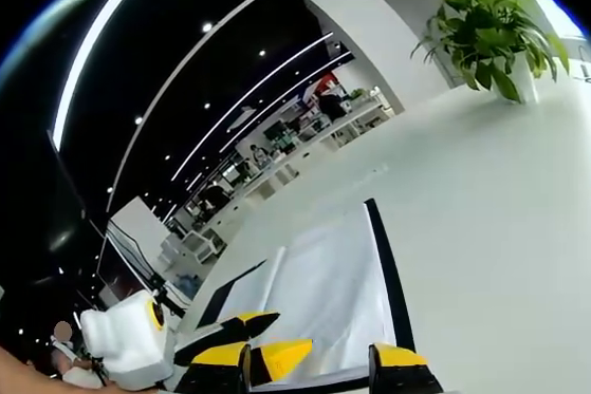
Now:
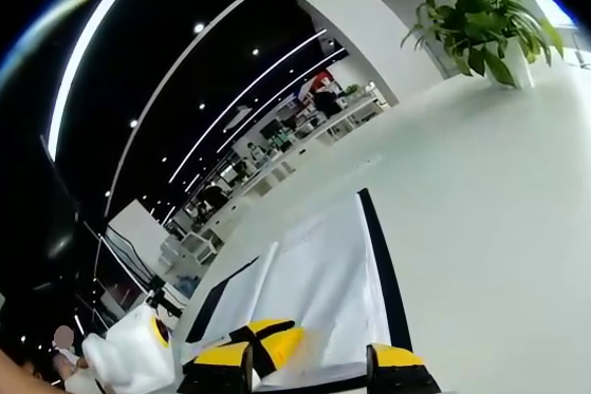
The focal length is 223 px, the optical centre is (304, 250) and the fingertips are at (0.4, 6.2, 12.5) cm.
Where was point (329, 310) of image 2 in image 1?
[336, 315]
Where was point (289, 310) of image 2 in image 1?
[297, 314]
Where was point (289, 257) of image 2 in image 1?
[297, 262]
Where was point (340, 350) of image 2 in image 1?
[347, 353]
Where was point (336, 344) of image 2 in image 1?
[342, 348]
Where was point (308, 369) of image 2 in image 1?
[313, 370]
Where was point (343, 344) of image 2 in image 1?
[349, 348]
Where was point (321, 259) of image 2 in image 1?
[329, 266]
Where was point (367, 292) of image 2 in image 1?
[375, 299]
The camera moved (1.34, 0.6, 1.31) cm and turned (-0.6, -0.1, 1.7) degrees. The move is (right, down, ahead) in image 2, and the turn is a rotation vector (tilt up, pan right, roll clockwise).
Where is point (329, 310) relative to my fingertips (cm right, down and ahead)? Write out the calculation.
Same point in image 1: (336, 315)
Lens distortion: too large to triangulate
Depth by eye ≈ 20.7 cm
Right of the camera ≈ 2.4 cm
Down from the camera ≈ 5.7 cm
Offset = (right, down, depth) − fingertips = (2.4, 5.7, 20.7) − (0.4, 6.2, 12.5) = (2.0, -0.5, 8.2) cm
Between the fingers? no
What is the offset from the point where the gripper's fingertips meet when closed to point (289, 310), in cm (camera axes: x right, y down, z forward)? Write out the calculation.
Same point in image 1: (297, 314)
Lens distortion: too large to triangulate
Depth by eye ≈ 25.5 cm
Right of the camera ≈ -1.8 cm
Down from the camera ≈ 7.0 cm
Offset = (right, down, depth) − fingertips = (-1.8, 7.0, 25.5) − (0.4, 6.2, 12.5) = (-2.2, 0.8, 13.0) cm
Between the fingers? no
